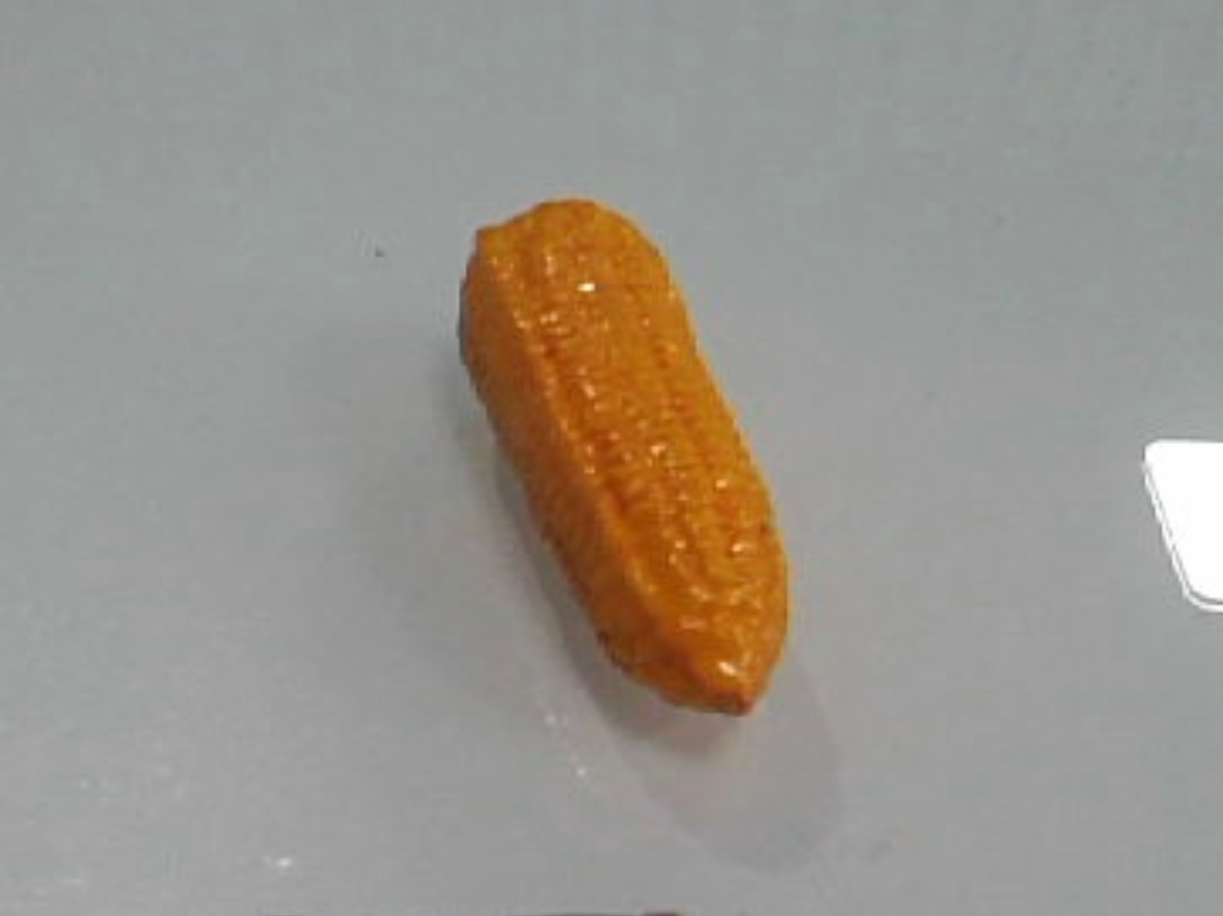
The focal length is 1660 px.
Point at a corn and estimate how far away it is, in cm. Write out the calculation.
Pixel: (606, 407)
Opposite edges: (533, 507), (730, 418)
Size in the image = √((730 − 533)² + (507 − 418)²) = 216 px
Real size ≈ 4.0 cm
Depth = focal length × real size / size in the image = 1660 × 4.0 / 216 = 30.7 cm
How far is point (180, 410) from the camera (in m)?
0.37
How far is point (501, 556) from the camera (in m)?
0.34
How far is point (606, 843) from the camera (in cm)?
28.5
